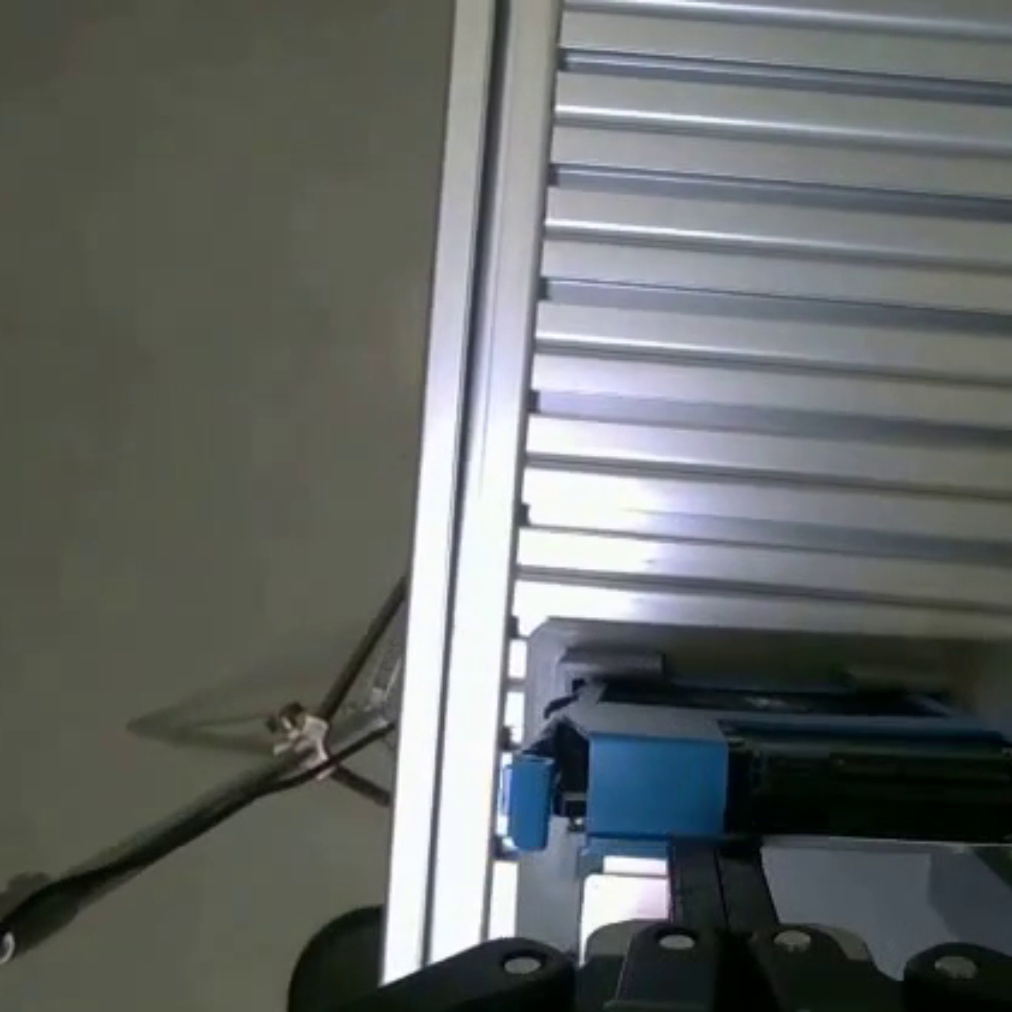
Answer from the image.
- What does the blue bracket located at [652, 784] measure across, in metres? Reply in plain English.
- A grasp on the blue bracket located at [652, 784] requires a jaw opening of about 0.026 metres.
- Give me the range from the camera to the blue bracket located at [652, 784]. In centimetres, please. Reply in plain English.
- From the lens, the blue bracket located at [652, 784] is about 17.5 centimetres away.
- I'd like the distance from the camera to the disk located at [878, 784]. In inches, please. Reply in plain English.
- Seen from the camera, the disk located at [878, 784] lies at a depth of 7.1 inches.
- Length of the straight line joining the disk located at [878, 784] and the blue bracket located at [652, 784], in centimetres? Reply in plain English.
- A string stretched from the disk located at [878, 784] to the blue bracket located at [652, 784] would measure 4.4 centimetres.
